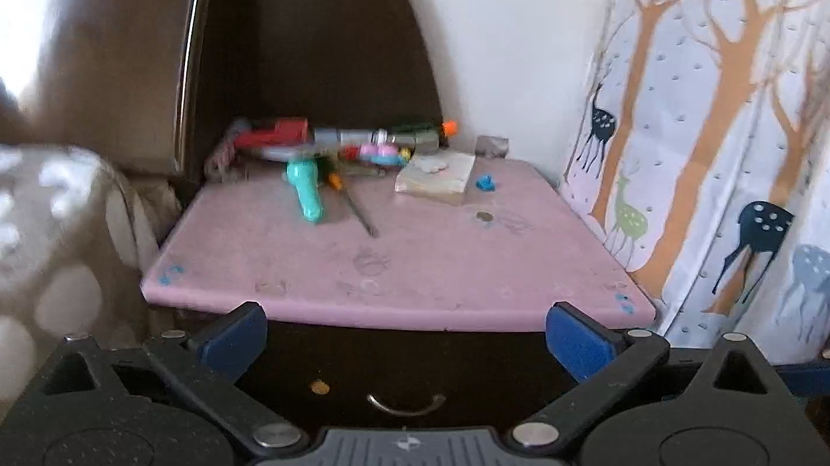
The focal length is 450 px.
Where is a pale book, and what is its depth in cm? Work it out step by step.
Location: (434, 175)
Edge pixels: (403, 168), (469, 180)
Size in the image = √((469 - 403)² + (180 - 168)²) = 67 px
True size ≈ 8.6 cm
Distance from the camera = focal length × true size / size in the image = 450 × 8.6 / 67 = 57.8 cm
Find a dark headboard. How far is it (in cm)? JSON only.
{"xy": [88, 3], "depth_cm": 38.8}
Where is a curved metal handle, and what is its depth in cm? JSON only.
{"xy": [407, 413], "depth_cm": 39.9}
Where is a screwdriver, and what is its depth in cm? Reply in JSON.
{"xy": [356, 206], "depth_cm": 48.7}
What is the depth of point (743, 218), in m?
0.336
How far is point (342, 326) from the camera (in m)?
0.338
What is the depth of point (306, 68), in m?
0.598
